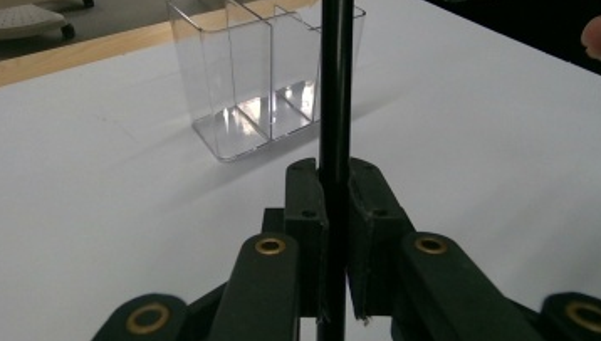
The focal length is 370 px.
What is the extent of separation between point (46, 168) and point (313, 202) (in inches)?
10.31

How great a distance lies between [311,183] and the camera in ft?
0.262

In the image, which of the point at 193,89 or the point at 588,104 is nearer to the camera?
the point at 193,89

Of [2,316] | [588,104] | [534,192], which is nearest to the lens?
[2,316]

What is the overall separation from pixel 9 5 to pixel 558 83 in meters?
1.447

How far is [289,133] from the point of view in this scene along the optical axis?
296 millimetres

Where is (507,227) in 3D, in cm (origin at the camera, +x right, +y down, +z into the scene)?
(13.7, 3.8, 24.2)

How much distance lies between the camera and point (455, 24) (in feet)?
1.525

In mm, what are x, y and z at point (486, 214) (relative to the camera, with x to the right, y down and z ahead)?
(126, 30, 249)

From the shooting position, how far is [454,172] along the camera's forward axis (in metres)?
0.276

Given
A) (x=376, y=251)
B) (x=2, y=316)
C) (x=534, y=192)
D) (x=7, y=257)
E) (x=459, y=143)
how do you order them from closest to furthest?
(x=376, y=251), (x=2, y=316), (x=7, y=257), (x=534, y=192), (x=459, y=143)

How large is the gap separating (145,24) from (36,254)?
69.18 inches

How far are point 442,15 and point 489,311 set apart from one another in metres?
0.512

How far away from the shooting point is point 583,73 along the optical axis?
392 millimetres

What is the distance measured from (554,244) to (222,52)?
239 mm

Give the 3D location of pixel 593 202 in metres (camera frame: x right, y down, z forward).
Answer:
(0.208, 0.023, 0.261)

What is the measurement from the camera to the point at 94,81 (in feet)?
1.097

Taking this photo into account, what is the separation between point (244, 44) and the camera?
0.705ft

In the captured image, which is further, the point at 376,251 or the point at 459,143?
the point at 459,143

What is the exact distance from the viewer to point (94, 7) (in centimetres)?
180.5

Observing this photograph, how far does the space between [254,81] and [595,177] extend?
265 mm

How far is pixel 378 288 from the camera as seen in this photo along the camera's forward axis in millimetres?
73
